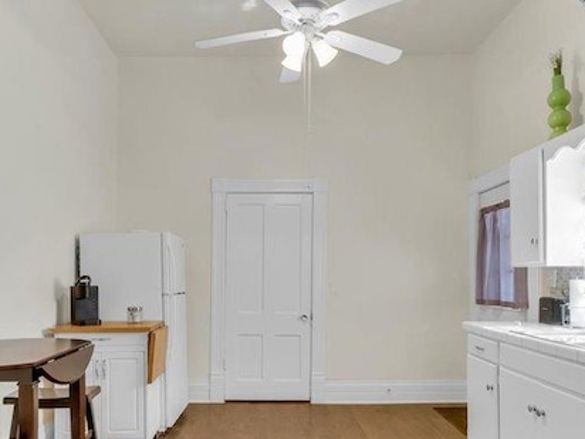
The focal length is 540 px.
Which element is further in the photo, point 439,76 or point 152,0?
point 439,76

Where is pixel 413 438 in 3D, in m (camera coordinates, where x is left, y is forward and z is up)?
(-0.92, 3.99, -1.66)

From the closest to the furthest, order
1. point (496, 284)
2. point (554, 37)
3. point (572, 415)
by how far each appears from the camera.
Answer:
point (572, 415) → point (554, 37) → point (496, 284)

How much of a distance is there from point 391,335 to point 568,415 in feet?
9.14

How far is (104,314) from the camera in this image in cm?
392

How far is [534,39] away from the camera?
4.16m

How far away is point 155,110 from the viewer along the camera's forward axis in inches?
208

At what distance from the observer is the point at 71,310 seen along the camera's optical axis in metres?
3.68

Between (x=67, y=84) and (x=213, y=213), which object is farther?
(x=213, y=213)

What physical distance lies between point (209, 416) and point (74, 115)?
271 cm

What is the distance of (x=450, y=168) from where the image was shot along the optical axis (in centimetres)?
534

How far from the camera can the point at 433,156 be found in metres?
5.35

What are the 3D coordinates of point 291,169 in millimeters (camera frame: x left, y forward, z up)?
(12, 5256, 472)

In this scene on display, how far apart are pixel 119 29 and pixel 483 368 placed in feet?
13.1

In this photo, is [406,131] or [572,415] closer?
[572,415]

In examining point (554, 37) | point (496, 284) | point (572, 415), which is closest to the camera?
point (572, 415)

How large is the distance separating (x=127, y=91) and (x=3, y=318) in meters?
2.96

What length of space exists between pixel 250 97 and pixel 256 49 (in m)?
0.44

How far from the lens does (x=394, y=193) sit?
529cm

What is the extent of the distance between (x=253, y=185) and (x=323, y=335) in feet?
5.24

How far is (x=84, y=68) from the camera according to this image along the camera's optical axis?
4401 millimetres

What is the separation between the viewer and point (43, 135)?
140 inches

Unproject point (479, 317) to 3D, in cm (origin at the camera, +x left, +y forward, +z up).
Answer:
(-171, 493, -91)
